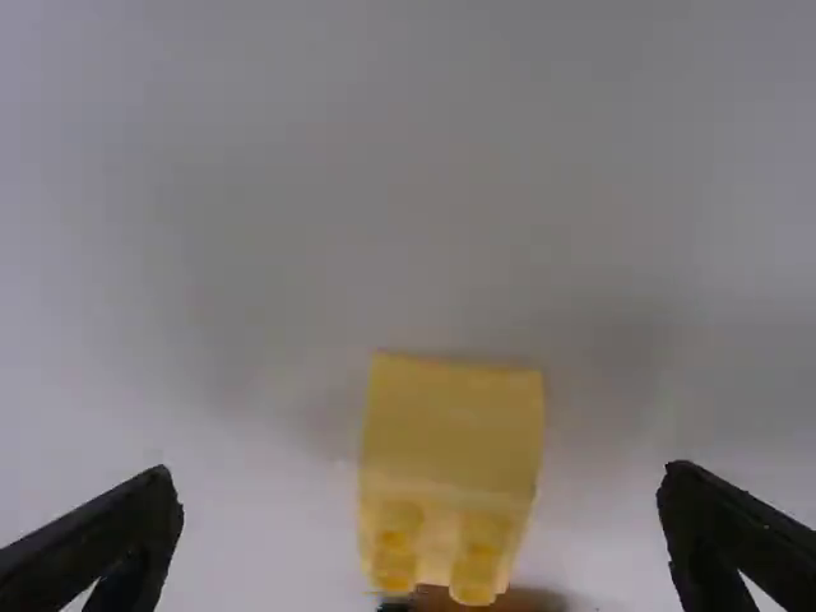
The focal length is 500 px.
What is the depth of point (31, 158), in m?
0.080
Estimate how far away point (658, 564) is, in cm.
13.3
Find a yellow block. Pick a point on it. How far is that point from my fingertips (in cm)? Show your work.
Where the fingertips would meet: pixel (421, 491), depth ~ 9.5 cm
Yellow block: pixel (451, 439), depth ~ 8.4 cm
Forward = object depth - fingertip depth = 8.4 - 9.5 = -1.1 cm
Right of the fingertips ~ 0.5 cm
Down from the fingertips ~ -1.3 cm
Total distance = sqrt(forward**2 + right**2 + down**2) = sqrt((-1.1)**2 + 0.5**2 + (-1.3)**2) = 1.8 cm
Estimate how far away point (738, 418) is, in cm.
9.8
